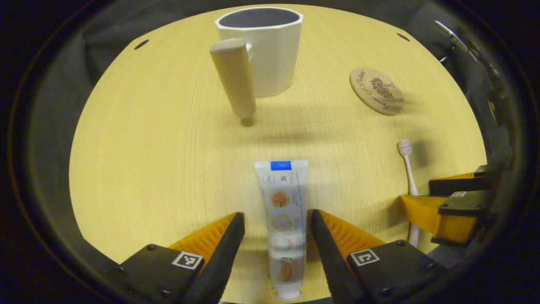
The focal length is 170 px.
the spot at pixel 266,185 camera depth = 139mm
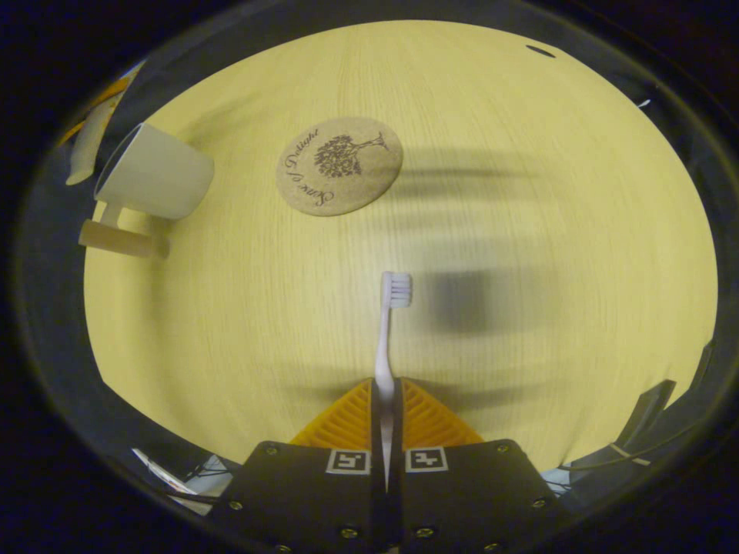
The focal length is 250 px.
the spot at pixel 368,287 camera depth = 152mm
